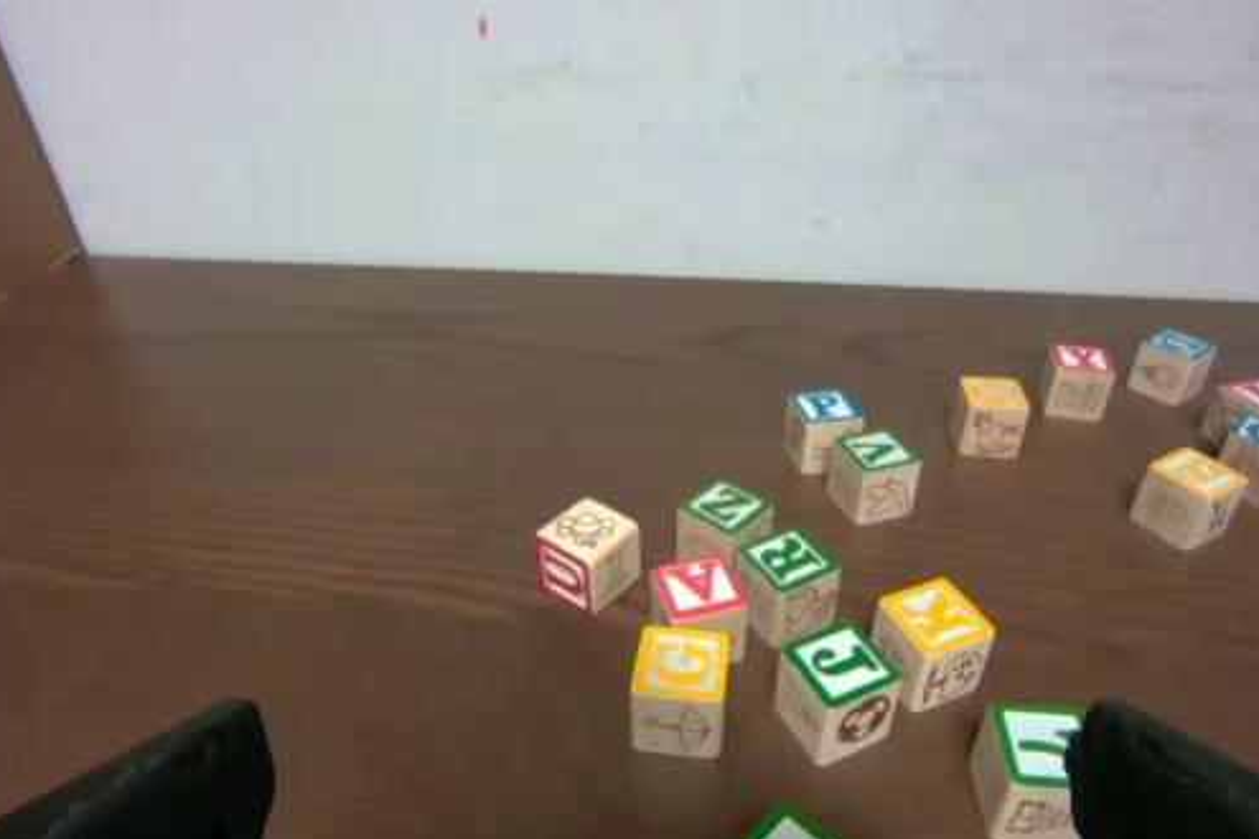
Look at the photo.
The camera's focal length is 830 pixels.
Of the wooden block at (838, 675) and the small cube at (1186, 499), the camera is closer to the wooden block.
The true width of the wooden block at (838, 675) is 4.2cm.
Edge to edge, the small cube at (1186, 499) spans 3.8cm.
